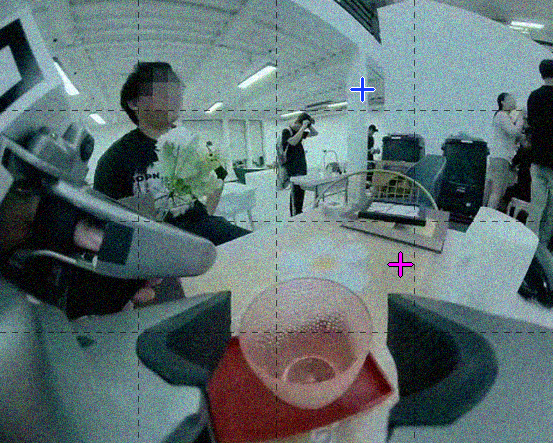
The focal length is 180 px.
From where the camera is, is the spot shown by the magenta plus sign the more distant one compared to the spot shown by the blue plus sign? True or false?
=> false
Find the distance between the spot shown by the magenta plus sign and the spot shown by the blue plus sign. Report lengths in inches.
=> 103.2 inches
